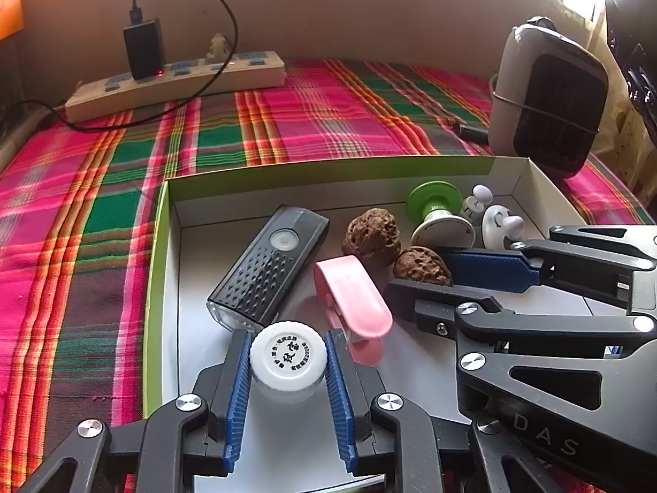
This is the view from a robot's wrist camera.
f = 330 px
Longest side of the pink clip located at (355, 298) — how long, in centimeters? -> Around 4.6 cm
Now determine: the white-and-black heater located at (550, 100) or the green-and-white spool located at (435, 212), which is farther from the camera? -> The white-and-black heater
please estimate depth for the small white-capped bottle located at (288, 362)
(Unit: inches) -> Around 4.1 in
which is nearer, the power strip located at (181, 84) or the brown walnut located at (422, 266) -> The brown walnut
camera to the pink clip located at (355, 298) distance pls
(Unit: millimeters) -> Around 123 mm
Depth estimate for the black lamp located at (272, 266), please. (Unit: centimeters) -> Around 13.3 cm
